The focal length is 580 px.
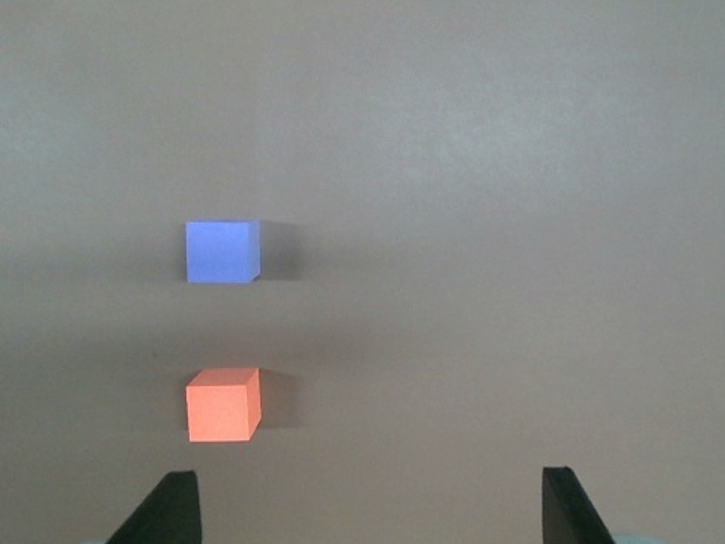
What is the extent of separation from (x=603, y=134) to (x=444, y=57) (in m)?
0.189

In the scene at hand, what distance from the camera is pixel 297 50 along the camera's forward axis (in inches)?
23.83

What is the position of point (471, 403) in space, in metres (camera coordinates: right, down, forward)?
(0.125, 0.151, 0.659)

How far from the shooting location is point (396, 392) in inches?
26.07

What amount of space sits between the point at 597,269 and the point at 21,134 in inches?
24.91

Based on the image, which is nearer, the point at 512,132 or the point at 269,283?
the point at 512,132

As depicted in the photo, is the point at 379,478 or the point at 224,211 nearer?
the point at 224,211

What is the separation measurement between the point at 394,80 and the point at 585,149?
21.7cm

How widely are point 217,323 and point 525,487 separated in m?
0.403

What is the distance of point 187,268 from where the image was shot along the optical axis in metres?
0.592

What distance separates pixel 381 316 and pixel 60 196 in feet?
1.201

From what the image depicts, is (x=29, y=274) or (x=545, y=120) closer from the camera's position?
(x=545, y=120)

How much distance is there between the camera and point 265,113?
0.618m

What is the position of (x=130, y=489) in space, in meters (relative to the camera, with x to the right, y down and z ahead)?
(-0.267, 0.252, 0.695)

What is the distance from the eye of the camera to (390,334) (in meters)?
0.651

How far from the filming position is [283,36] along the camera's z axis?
604 millimetres

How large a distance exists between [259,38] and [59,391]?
44.8 centimetres

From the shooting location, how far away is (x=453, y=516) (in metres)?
0.682

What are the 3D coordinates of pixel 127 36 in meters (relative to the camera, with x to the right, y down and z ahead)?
(-0.240, -0.242, 0.613)

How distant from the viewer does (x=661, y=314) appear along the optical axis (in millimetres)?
630

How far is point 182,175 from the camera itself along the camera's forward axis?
634 millimetres
